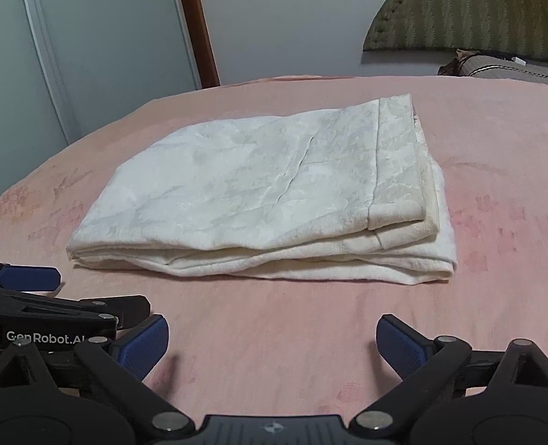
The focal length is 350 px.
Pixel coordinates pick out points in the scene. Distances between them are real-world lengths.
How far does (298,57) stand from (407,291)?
1.41 m

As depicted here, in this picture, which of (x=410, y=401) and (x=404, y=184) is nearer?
(x=410, y=401)

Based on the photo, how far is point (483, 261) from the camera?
0.18 m

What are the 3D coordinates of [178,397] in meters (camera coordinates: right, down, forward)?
(-0.047, 0.084, 0.147)

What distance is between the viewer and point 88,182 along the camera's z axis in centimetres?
37.6

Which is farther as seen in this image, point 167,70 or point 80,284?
point 167,70

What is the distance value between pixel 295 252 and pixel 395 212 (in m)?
0.06

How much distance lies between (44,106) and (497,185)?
3.396 ft

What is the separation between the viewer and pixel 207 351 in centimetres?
16.9

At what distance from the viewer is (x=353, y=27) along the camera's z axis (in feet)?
4.09

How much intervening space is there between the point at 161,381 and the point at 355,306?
0.11 meters

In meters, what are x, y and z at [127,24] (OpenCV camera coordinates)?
(-0.536, -0.732, 1.041)

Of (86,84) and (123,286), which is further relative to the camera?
(86,84)

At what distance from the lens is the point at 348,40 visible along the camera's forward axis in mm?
1282

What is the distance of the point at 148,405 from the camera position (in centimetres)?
5.9

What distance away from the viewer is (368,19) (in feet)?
3.98

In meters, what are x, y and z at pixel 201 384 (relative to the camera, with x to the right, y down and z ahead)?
(-0.036, 0.078, 0.152)

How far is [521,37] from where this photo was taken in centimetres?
104.2

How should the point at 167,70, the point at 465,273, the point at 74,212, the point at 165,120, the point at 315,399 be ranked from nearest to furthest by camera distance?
the point at 315,399, the point at 465,273, the point at 74,212, the point at 165,120, the point at 167,70

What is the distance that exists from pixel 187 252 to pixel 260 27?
1.41 metres

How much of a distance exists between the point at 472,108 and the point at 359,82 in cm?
22.5

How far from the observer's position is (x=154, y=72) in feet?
4.00

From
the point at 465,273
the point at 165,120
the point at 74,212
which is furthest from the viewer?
the point at 165,120
